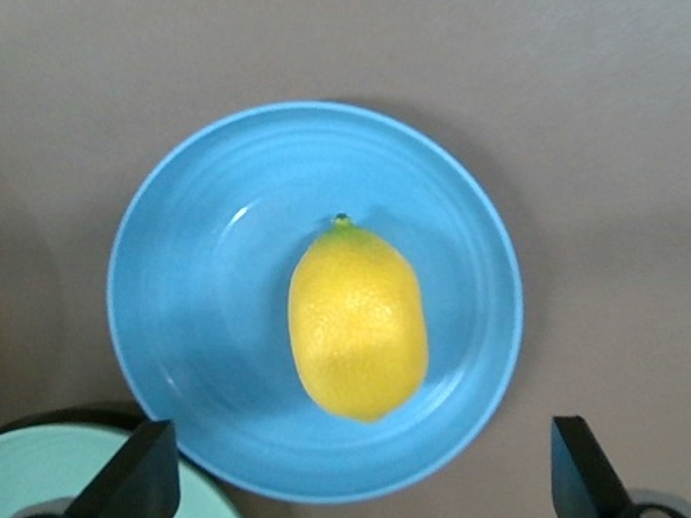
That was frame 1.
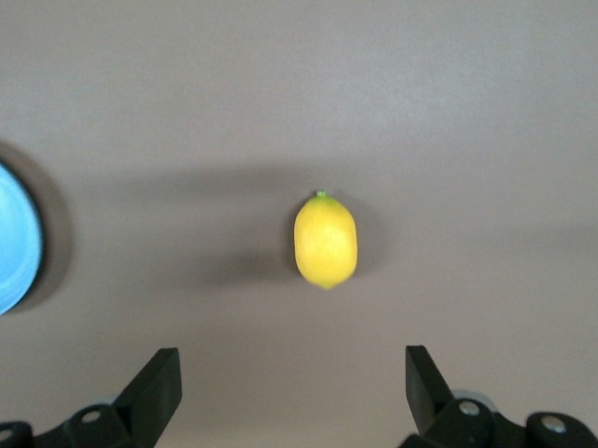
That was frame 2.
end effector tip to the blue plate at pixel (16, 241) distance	381 mm
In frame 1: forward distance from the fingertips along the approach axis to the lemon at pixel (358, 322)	91 mm
